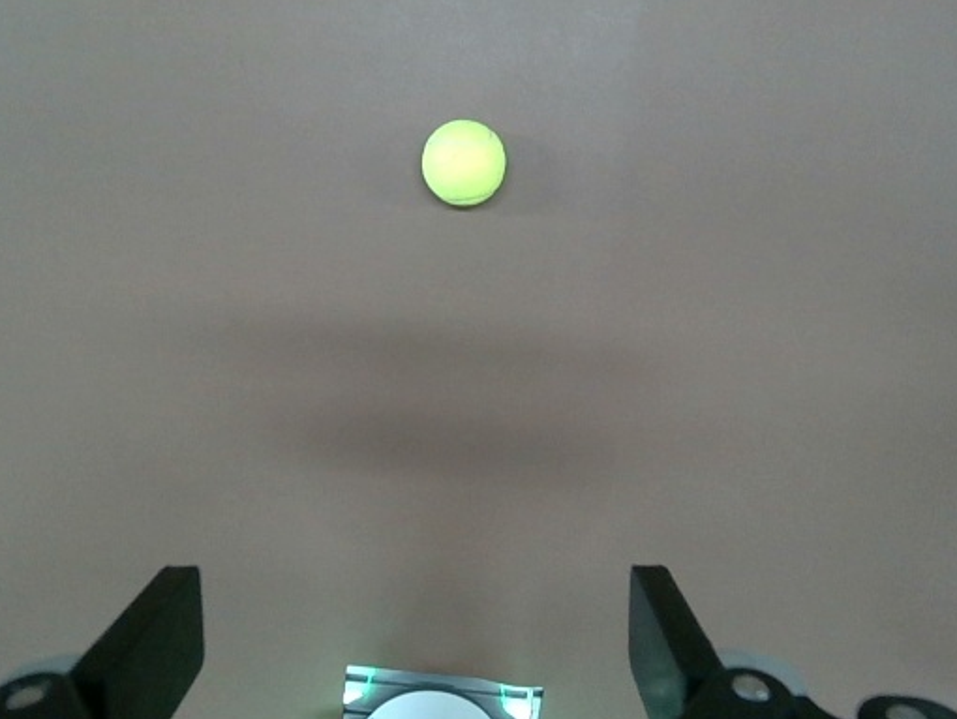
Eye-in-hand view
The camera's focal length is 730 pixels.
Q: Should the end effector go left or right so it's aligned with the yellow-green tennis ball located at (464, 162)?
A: Right.
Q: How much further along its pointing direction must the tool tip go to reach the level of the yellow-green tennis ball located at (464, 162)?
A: 16.0 in.
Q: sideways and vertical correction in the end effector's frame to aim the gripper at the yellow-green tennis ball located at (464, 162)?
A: 0.4 in to the right, then 5.3 in up.
